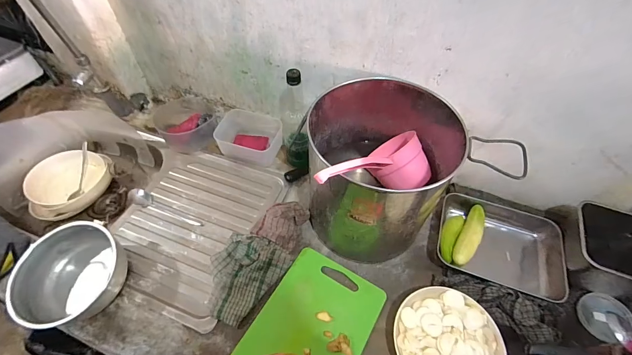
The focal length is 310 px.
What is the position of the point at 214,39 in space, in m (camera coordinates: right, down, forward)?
(-0.231, -0.314, 0.694)

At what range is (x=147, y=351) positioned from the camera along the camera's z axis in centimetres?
56.1

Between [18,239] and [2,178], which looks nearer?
[18,239]

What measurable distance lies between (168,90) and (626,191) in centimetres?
111.8

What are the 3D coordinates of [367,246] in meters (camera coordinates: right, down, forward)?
(0.099, 0.134, 0.593)

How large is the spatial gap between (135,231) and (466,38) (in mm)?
775

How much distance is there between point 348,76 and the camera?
25.30 inches

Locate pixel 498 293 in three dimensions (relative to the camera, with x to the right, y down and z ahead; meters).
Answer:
(0.353, 0.224, 0.589)

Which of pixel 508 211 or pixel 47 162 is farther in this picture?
pixel 47 162

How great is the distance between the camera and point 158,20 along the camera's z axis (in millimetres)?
707

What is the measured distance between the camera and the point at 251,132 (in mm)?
889

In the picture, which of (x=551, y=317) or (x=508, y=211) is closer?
(x=551, y=317)

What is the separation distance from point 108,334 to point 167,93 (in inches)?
25.31

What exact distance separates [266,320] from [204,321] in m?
0.12

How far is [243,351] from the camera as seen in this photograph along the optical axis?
56.6cm

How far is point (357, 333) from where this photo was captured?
576mm

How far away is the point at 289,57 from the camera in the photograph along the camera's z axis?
660mm

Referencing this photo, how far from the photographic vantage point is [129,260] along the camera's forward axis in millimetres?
657

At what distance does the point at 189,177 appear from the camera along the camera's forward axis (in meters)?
0.81

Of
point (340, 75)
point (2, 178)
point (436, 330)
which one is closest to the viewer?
point (436, 330)

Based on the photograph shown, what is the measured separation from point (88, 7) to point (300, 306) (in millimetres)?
811

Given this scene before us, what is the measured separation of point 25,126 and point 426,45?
0.96 meters

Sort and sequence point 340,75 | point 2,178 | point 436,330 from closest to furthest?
1. point 436,330
2. point 340,75
3. point 2,178
